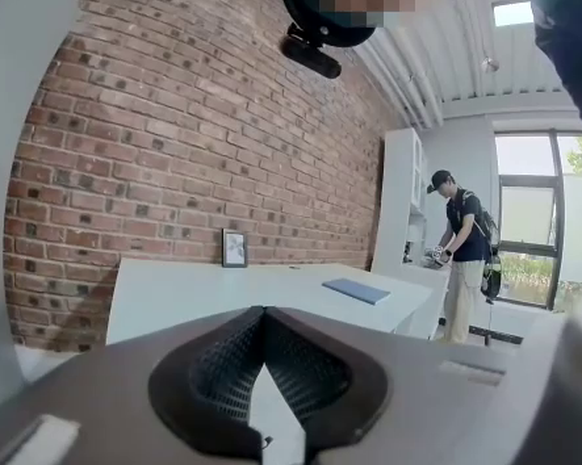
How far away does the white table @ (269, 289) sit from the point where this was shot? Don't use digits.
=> sixty centimetres
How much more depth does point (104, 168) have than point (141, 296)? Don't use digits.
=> eight centimetres
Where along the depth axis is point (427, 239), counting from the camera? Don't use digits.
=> two hundred twenty-seven centimetres
